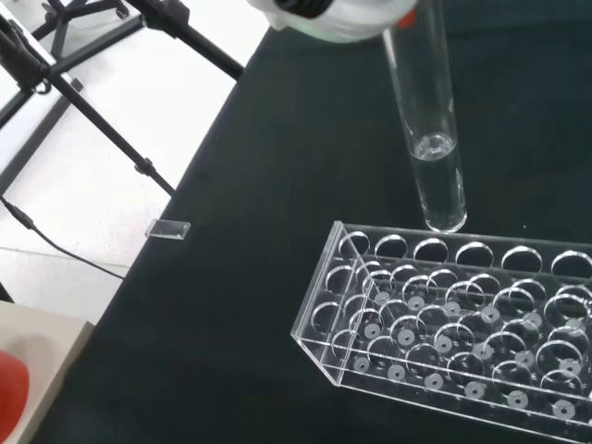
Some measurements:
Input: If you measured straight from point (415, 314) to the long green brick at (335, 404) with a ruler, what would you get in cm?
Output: I don't see the long green brick anywhere in the frame.
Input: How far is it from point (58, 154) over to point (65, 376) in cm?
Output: approximately 169.0 cm
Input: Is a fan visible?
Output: no
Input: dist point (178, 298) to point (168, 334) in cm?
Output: approximately 3.3 cm
